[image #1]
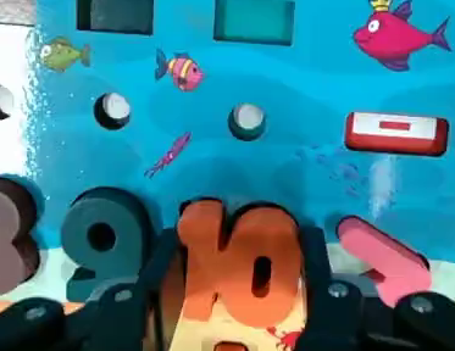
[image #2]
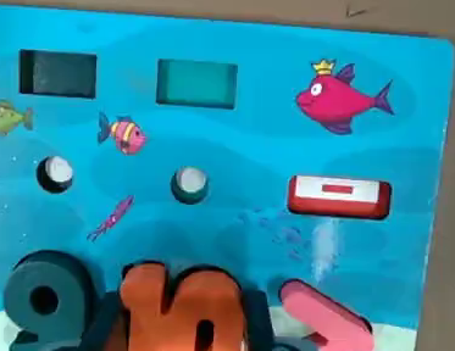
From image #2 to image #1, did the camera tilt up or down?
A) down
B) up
A

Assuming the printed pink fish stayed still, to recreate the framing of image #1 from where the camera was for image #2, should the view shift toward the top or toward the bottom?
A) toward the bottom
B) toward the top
A

